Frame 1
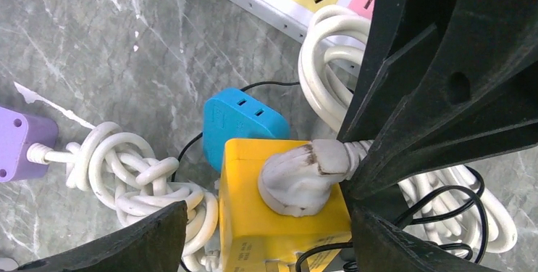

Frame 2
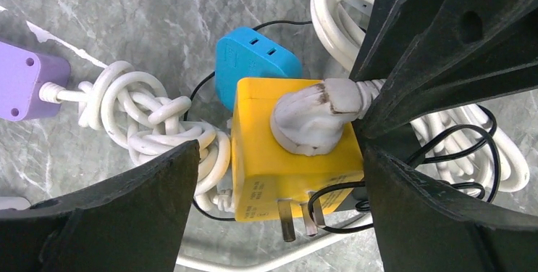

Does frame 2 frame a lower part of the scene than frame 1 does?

yes

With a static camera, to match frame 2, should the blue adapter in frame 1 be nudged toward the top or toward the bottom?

toward the top

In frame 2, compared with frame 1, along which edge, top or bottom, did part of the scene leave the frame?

top

